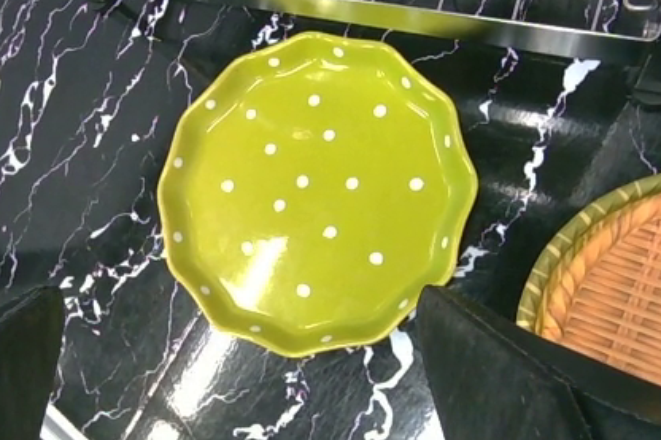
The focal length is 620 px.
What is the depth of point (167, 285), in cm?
42.5
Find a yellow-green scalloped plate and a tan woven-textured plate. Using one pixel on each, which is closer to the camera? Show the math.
Yellow-green scalloped plate: at (320, 180), depth ≈ 38.5 cm
Tan woven-textured plate: at (647, 299), depth ≈ 29.5 cm
Depths: 29.5 < 38.5
Closer to the camera: tan woven-textured plate
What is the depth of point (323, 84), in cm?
39.3
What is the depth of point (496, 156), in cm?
35.5
